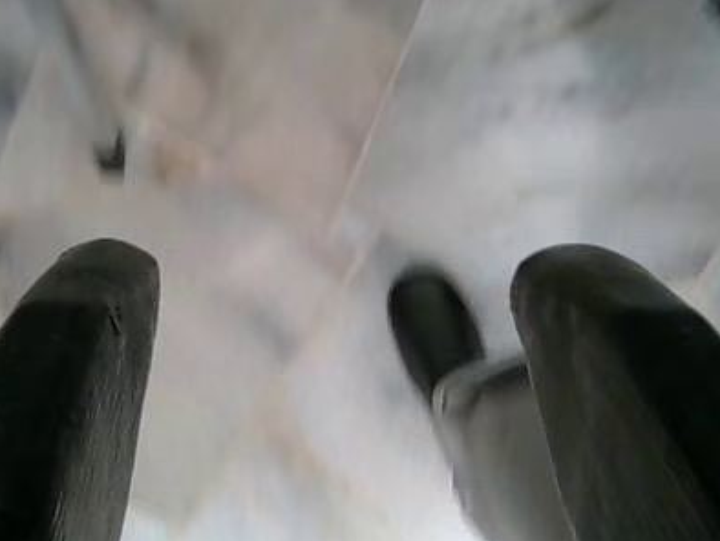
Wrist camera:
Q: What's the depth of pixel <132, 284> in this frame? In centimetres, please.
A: about 8.4cm
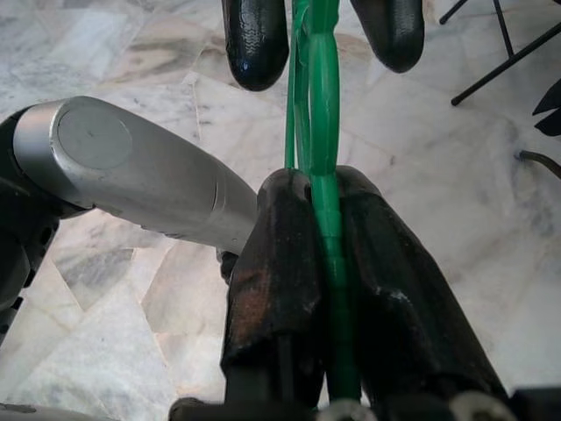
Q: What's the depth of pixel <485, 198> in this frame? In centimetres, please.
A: about 95.6cm
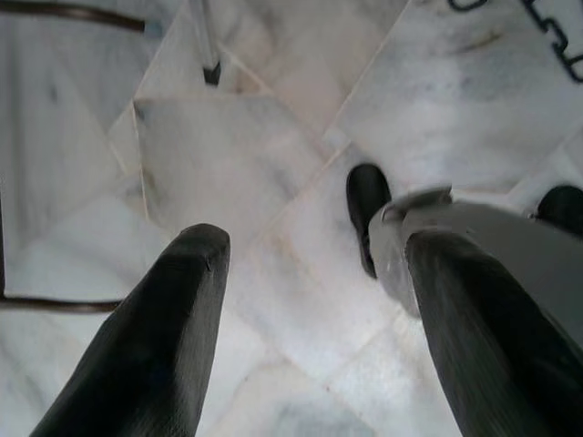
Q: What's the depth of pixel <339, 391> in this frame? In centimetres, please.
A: about 66.4cm
